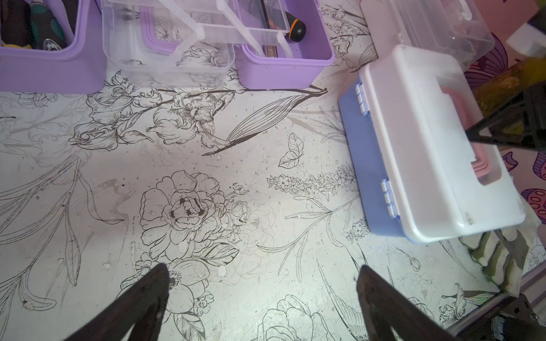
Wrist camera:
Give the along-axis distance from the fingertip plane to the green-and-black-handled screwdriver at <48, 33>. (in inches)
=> 9.1 inches
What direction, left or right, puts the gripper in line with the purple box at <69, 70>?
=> left
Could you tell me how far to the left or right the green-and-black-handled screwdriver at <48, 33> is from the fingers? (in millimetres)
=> left: 278 millimetres
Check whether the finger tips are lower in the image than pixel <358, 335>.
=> no
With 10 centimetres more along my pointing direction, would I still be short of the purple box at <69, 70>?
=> yes
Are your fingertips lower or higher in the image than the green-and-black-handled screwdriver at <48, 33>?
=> lower
